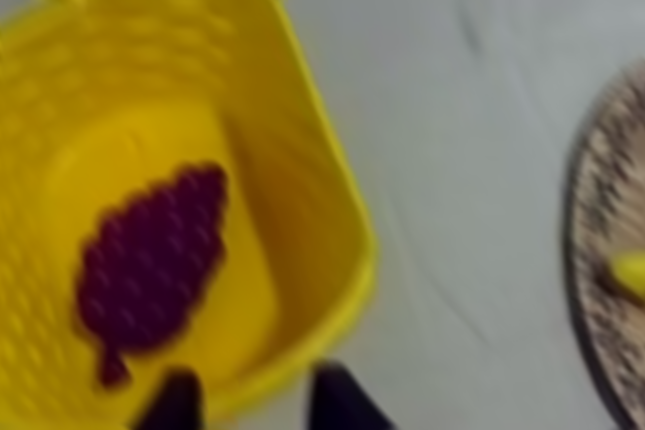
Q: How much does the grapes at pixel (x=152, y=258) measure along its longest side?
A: Approximately 117 millimeters
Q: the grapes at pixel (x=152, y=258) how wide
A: Approximately 68 millimeters
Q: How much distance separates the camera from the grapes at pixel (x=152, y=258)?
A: Approximately 385 millimeters
